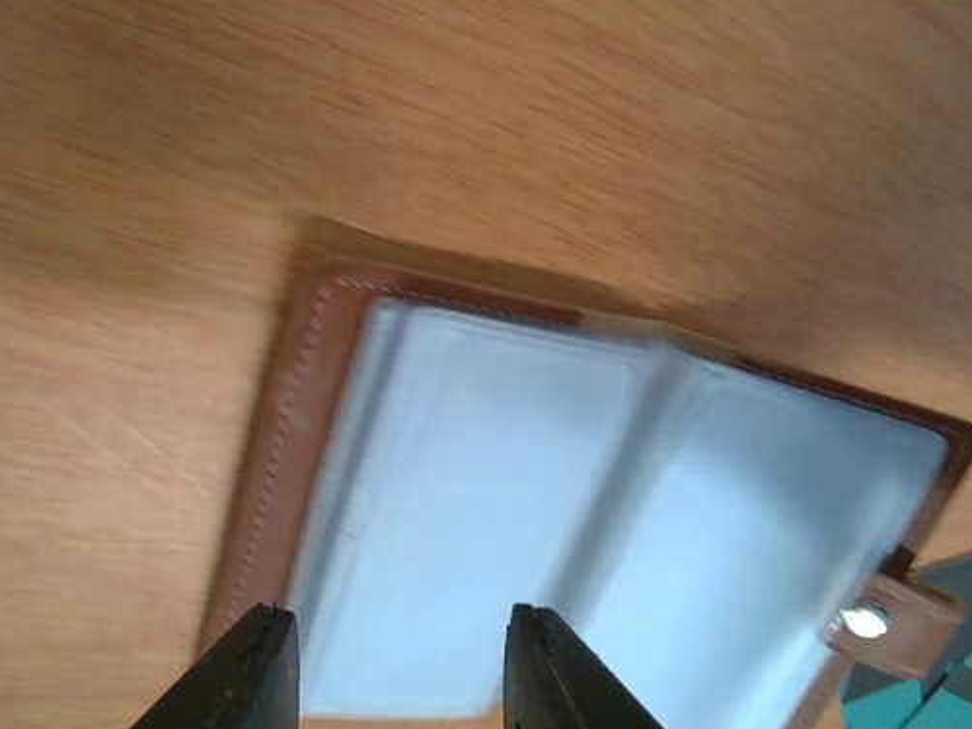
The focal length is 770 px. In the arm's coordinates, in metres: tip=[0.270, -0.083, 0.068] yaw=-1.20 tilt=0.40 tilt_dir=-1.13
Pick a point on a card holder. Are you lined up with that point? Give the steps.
Card holder: pixel (634, 431)
Where the gripper would land: (286, 440)
Error right in the image ≈ 0.072 m
Error up in the image ≈ -0.007 m
Image right, in the arm's axes = (cos(yaw), sin(yaw)) = (cos(-1.20), sin(-1.20)) = (0.362, -0.932)
Image up, in the arm's axes = (-sin(yaw), cos(yaw)) = (0.932, 0.362)
Move = error right × image right + error up × image up = 0.072 × (0.362, -0.932) + (-0.007) × (0.932, 0.362) = (0.020, -0.070) m
New position = tip + move = (0.270, -0.083) + (0.020, -0.070) = (0.290, -0.153) m
Length of the move = √(0.020² + (-0.070)²) = 0.073 m
Lined up (within 0.02 m)? 0.073 ≥ 0.02, so no
